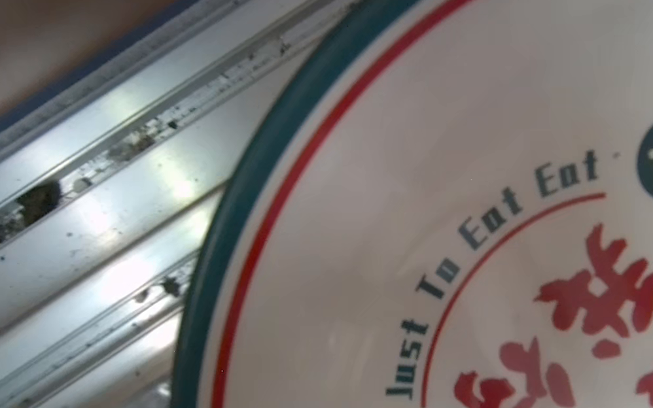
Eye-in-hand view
- the point at [532, 3] camera range: 8 centimeters
- the point at [392, 74] camera distance: 8 centimeters
- the point at [399, 101] observed depth: 8 centimeters
- depth at the point at [641, 27]: 8 centimeters
